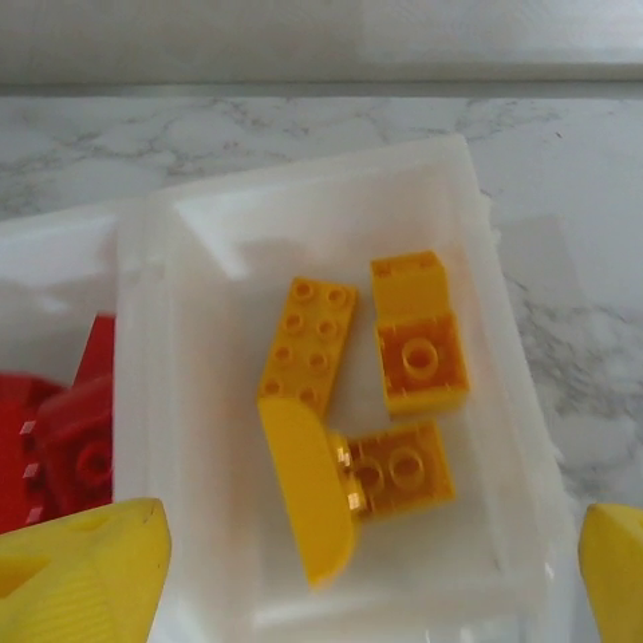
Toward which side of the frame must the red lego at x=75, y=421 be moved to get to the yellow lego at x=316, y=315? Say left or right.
Right.
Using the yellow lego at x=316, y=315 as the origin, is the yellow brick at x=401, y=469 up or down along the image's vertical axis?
Down.
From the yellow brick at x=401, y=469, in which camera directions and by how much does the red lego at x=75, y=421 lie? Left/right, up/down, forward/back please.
Left 12.1 cm, up 2.1 cm, back 1.3 cm.
